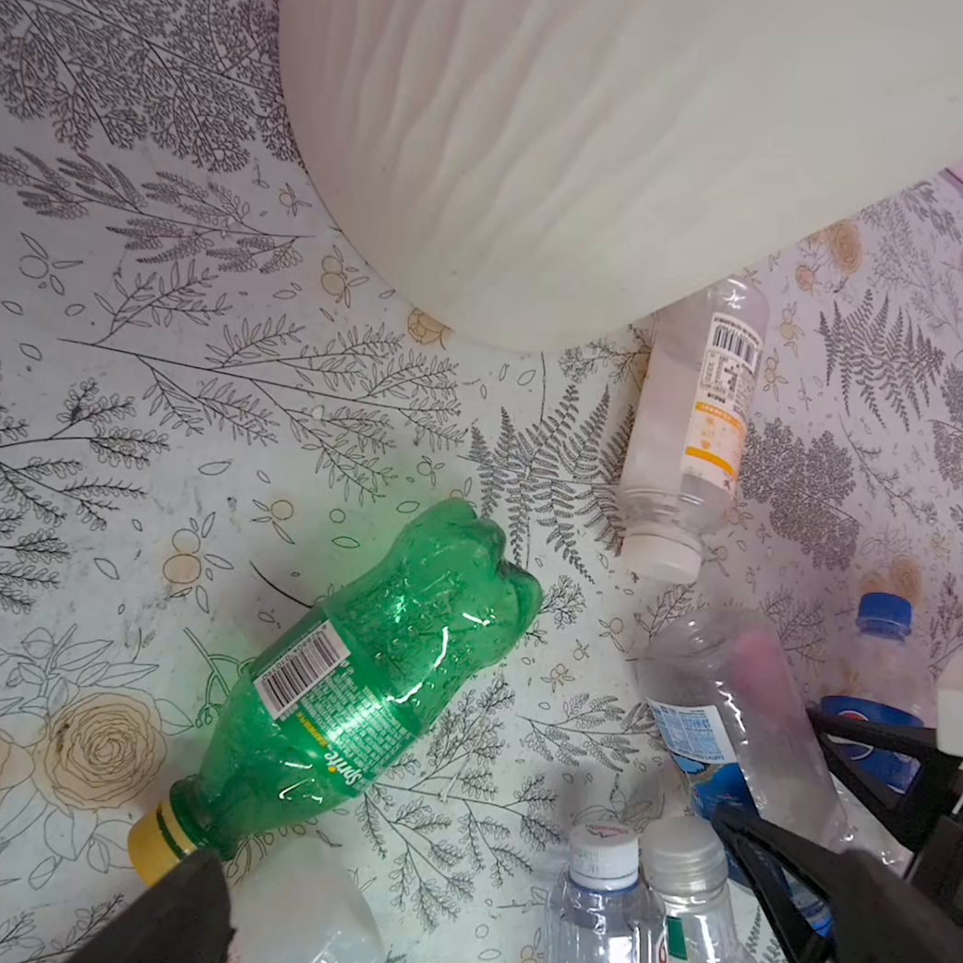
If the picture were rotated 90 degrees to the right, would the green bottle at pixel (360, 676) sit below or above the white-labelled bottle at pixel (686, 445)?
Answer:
above
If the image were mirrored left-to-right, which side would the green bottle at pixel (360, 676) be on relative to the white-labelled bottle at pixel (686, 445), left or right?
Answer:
right
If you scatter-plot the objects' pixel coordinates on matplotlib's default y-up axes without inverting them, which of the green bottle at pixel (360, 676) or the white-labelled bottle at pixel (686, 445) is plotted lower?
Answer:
the white-labelled bottle
